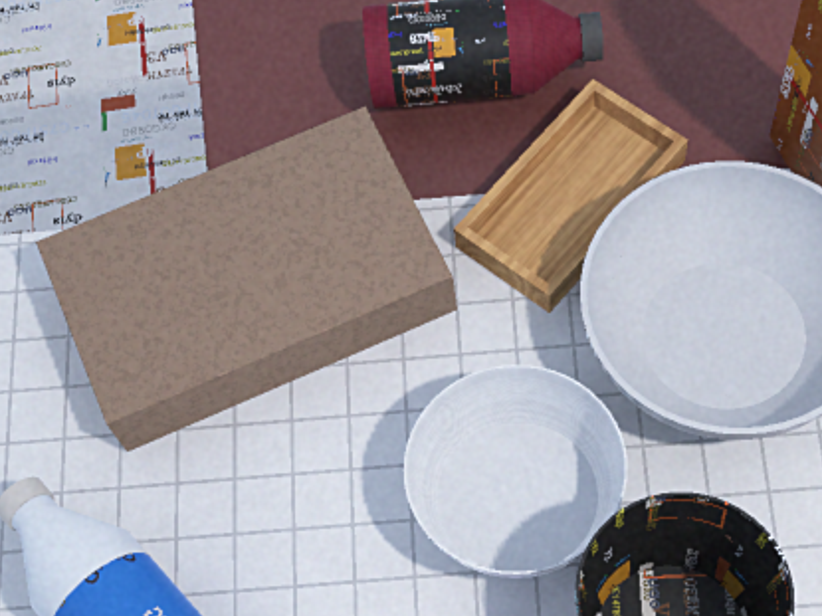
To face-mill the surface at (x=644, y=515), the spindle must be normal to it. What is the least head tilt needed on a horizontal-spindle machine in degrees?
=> 6°
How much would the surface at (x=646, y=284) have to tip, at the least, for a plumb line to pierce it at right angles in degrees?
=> 41°
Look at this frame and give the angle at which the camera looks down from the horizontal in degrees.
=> 62°
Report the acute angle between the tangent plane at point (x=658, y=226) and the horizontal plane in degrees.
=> 55°
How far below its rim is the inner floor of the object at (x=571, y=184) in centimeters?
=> 1.7 cm
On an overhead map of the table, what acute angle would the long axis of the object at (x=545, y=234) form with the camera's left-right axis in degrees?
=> 49°
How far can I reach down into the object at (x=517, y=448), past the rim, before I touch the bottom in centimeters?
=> 4.9 cm
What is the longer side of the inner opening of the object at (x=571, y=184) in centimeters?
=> 12.6 cm
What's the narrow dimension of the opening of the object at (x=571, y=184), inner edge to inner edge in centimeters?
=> 6.2 cm
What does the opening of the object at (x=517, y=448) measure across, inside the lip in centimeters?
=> 12.0 cm
